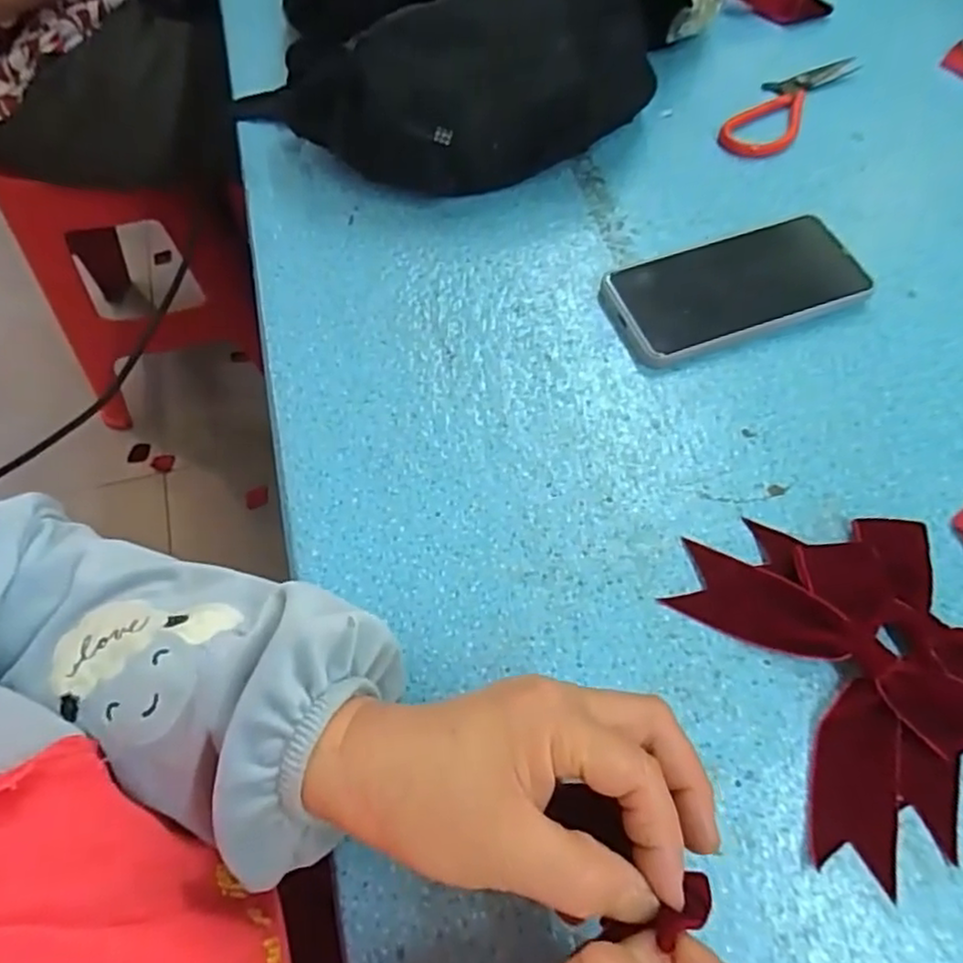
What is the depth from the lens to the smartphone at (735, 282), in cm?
44.4
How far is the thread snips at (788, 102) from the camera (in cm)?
54.4
